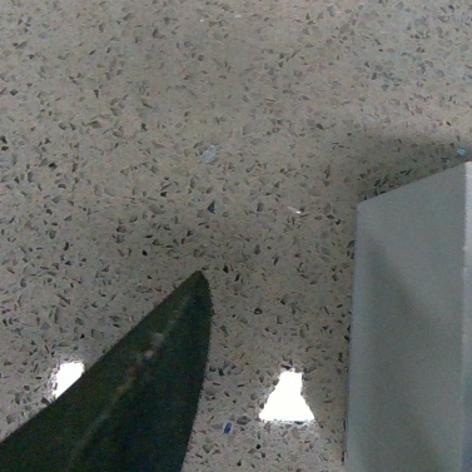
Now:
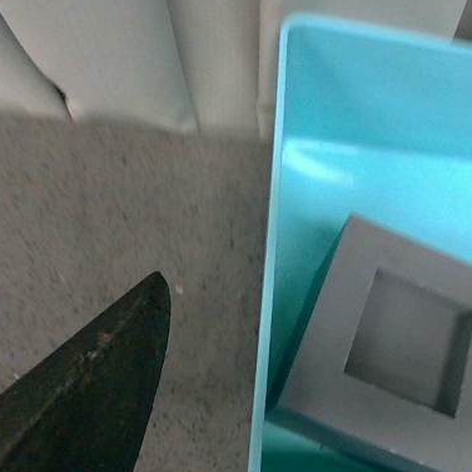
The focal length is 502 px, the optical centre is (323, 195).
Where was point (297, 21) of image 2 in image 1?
out of view
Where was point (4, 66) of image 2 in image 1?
out of view
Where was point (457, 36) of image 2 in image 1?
out of view
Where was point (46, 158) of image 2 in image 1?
out of view
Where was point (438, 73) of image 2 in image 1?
out of view
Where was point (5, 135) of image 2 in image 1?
out of view
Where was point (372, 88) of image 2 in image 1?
out of view
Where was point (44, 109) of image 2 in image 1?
out of view
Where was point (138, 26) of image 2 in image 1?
out of view
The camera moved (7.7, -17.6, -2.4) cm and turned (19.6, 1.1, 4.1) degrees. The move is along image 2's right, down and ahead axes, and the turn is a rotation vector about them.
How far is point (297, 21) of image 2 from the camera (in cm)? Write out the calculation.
In image 1: out of view, so can't triangulate
Depth by eye: about 25.4 cm
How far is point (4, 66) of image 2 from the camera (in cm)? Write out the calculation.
In image 1: out of view, so can't triangulate
Depth by eye: about 27.7 cm
